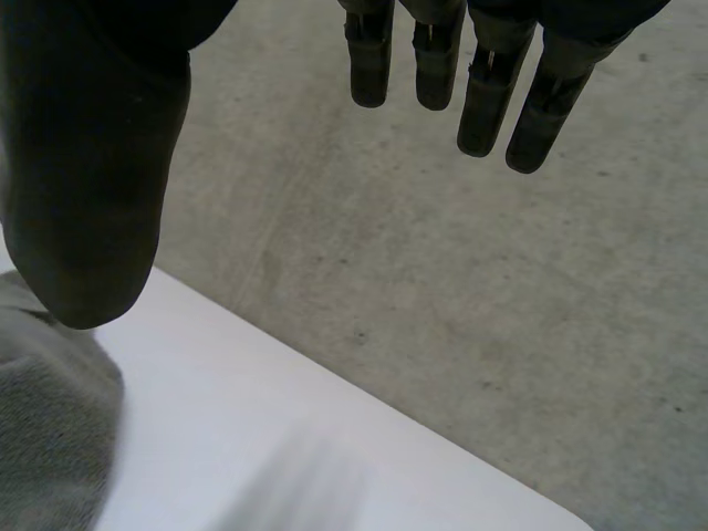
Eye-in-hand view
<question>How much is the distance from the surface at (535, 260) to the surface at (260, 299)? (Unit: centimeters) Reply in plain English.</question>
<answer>A straight line from the surface at (535, 260) to the surface at (260, 299) would be 43.0 centimeters long.</answer>
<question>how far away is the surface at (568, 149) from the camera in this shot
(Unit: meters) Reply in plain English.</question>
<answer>Seen from the camera, the surface at (568, 149) lies at a depth of 0.592 meters.</answer>
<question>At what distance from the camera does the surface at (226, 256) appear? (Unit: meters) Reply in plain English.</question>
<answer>The range from the camera to the surface at (226, 256) is 0.729 meters.</answer>
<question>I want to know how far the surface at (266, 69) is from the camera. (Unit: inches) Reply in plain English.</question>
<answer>Relative to the camera, the surface at (266, 69) sits at a depth of 26.8 inches.</answer>
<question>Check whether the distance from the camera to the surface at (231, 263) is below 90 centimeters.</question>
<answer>Yes</answer>
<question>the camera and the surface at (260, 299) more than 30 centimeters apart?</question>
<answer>Yes</answer>
